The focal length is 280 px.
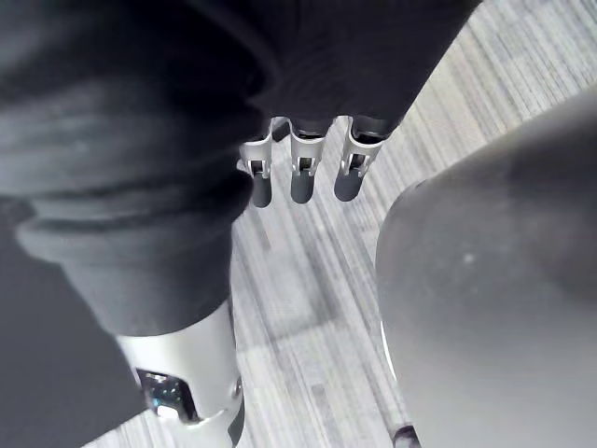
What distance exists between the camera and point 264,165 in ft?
0.51

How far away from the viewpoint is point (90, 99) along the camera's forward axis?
0.138 ft

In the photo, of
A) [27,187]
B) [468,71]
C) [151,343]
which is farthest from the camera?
[468,71]

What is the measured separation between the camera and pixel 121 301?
2.44 inches

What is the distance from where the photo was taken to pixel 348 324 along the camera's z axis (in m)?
0.59

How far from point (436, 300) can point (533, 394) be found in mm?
39

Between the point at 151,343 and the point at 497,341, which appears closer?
the point at 151,343

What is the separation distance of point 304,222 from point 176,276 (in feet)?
1.97

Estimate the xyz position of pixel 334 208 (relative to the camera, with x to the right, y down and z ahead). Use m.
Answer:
(0.102, -0.063, 0.623)

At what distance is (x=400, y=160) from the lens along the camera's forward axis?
1.820ft

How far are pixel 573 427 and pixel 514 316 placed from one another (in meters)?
0.05

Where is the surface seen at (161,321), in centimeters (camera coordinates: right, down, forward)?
(-3.0, 2.0, 6.7)

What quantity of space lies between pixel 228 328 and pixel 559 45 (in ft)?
2.20

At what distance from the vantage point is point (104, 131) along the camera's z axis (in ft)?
0.15

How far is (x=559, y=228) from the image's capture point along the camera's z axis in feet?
0.21

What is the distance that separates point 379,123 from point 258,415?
0.77 meters

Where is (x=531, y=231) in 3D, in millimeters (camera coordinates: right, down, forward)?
(60, -1, 68)

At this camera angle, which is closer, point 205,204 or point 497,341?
point 205,204

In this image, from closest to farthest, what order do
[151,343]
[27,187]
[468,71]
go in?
[27,187] < [151,343] < [468,71]

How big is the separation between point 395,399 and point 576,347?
21.64 inches

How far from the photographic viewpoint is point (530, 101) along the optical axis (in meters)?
0.45

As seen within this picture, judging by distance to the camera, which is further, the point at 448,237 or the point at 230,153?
the point at 448,237

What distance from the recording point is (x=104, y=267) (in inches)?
2.22
